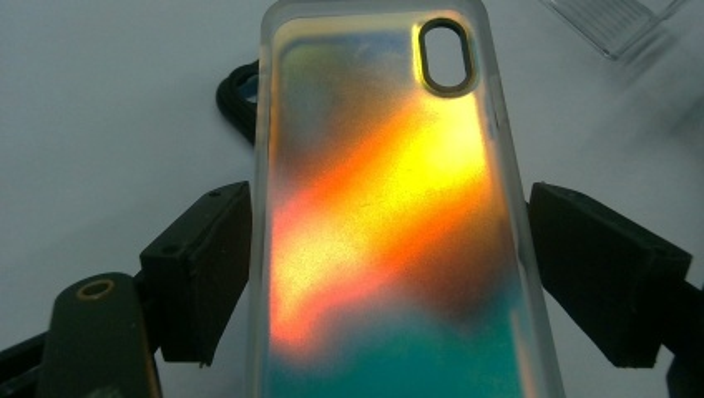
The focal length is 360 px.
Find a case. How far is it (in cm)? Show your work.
Location: (391, 224)
Edge pixels: (254, 198), (522, 198)
Apparent size = 522 - 254 = 268 px
Physical size ≈ 6.7 cm
Distance from the camera = focal length * physical size / apparent size = 360 * 6.7 / 268 = 9.0 cm
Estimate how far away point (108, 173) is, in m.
0.150
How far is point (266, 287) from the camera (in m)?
0.084
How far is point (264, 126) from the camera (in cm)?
9.7
